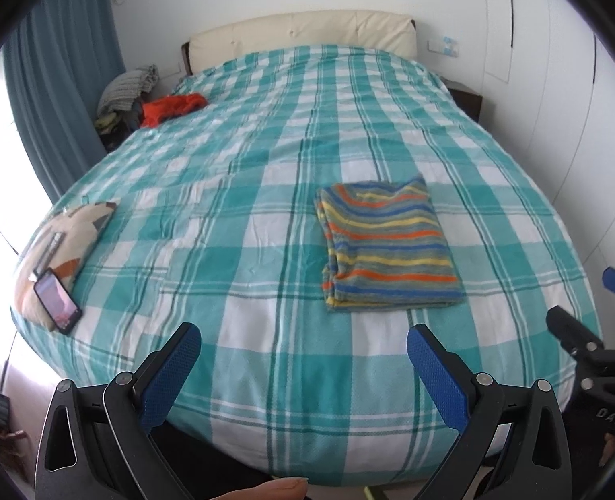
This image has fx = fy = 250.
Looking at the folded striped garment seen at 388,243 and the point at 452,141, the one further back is the point at 452,141.
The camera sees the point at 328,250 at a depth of 37.9 cm.
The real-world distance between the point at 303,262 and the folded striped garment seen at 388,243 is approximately 12.9 cm.
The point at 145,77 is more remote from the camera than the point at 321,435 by 115.2 cm.
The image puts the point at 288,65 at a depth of 119.0 cm.
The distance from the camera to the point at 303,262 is 37.1 cm.
